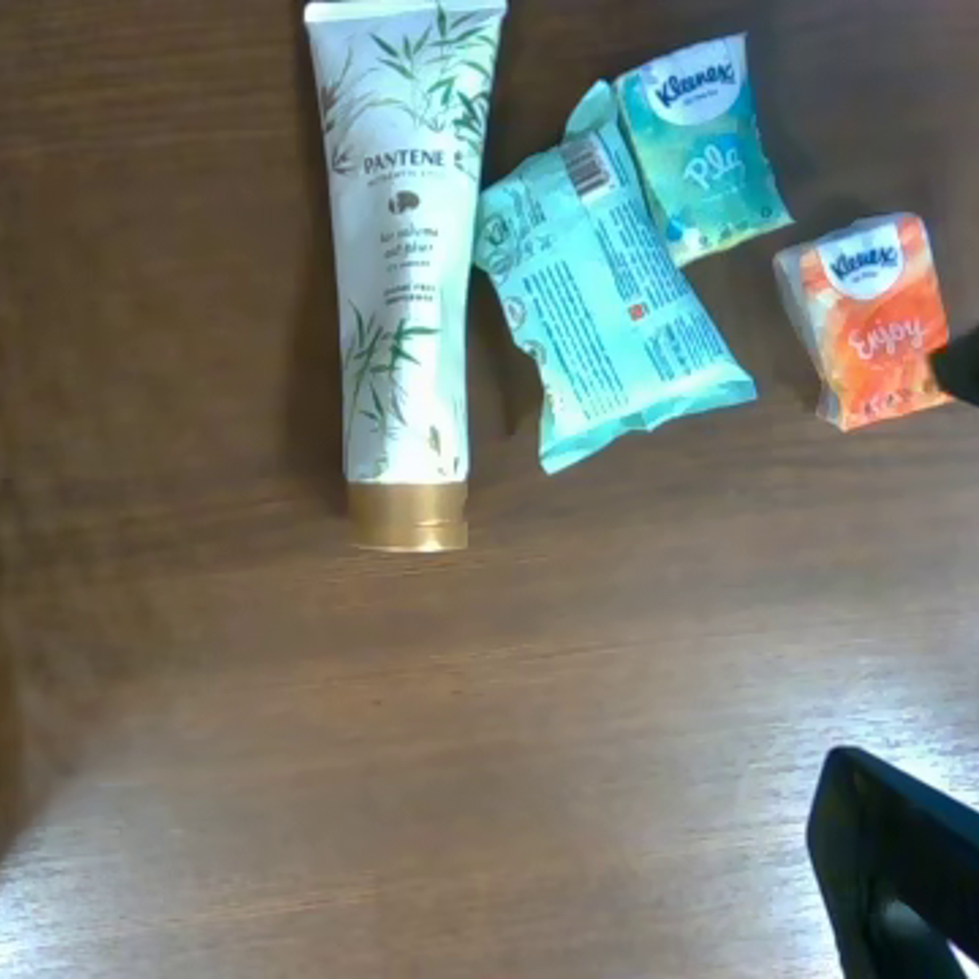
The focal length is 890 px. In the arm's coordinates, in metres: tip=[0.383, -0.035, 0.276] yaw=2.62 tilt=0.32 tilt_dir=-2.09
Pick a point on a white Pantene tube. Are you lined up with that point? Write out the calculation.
White Pantene tube: at (403, 267)
Where the gripper would land: (382, 498)
Offset right in the picture ≈ 0.007 m
Offset up in the picture ≈ 0.084 m
Picture right, in the arm's axes = (cos(yaw), sin(yaw)) = (cos(2.62), sin(2.62)) = (-0.867, 0.498)
Picture up, in the arm's axes = (-sin(yaw), cos(yaw)) = (-0.498, -0.867)
Move = offset right × picture right + offset up × picture up = 0.007 × (-0.867, 0.498) + 0.084 × (-0.498, -0.867) = (-0.048, -0.069) m
New position = tip + move = (0.383, -0.035) + (-0.048, -0.069) = (0.335, -0.104) m
Length of the move = √((-0.048)² + (-0.069)²) = 0.084 m
Lined up (within 0.02 m)? 0.084 ≥ 0.02, so no
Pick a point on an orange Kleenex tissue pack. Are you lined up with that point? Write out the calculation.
Orange Kleenex tissue pack: at (868, 322)
Where the gripper would land: (382, 498)
Offset right in the picture ≈ 0.187 m
Offset up in the picture ≈ 0.067 m
Picture right, in the arm's axes = (cos(yaw), sin(yaw)) = (cos(2.62), sin(2.62)) = (-0.867, 0.498)
Picture up, in the arm's axes = (-sin(yaw), cos(yaw)) = (-0.498, -0.867)
Move = offset right × picture right + offset up × picture up = 0.187 × (-0.867, 0.498) + 0.067 × (-0.498, -0.867) = (-0.195, 0.035) m
New position = tip + move = (0.383, -0.035) + (-0.195, 0.035) = (0.188, 0.000) m
Length of the move = √((-0.195)² + 0.035²) = 0.198 m
Lined up (within 0.02 m)? 0.198 ≥ 0.02, so no
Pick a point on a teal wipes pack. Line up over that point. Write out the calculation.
Teal wipes pack: at (610, 286)
Where the gripper would land: (382, 498)
Offset right in the picture ≈ 0.083 m
Offset up in the picture ≈ 0.078 m
Picture right, in the arm's axes = (cos(yaw), sin(yaw)) = (cos(2.62), sin(2.62)) = (-0.867, 0.498)
Picture up, in the arm's axes = (-sin(yaw), cos(yaw)) = (-0.498, -0.867)
Move = offset right × picture right + offset up × picture up = 0.083 × (-0.867, 0.498) + 0.078 × (-0.498, -0.867) = (-0.111, -0.026) m
New position = tip + move = (0.383, -0.035) + (-0.111, -0.026) = (0.272, -0.061) m
Length of the move = √((-0.111)² + (-0.026)²) = 0.114 m
Lined up to begin with (within 0.02 m)? 0.114 ≥ 0.02, so no
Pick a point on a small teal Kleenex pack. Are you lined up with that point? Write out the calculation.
Small teal Kleenex pack: at (702, 145)
Where the gripper would land: (382, 498)
Offset right in the picture ≈ 0.117 m
Offset up in the picture ≈ 0.130 m
Picture right, in the arm's axes = (cos(yaw), sin(yaw)) = (cos(2.62), sin(2.62)) = (-0.867, 0.498)
Picture up, in the arm's axes = (-sin(yaw), cos(yaw)) = (-0.498, -0.867)
Move = offset right × picture right + offset up × picture up = 0.117 × (-0.867, 0.498) + 0.130 × (-0.498, -0.867) = (-0.166, -0.054) m
New position = tip + move = (0.383, -0.035) + (-0.166, -0.054) = (0.217, -0.089) m
Length of the move = √((-0.166)² + (-0.054)²) = 0.175 m
Lined up (within 0.02 m)? 0.175 ≥ 0.02, so no
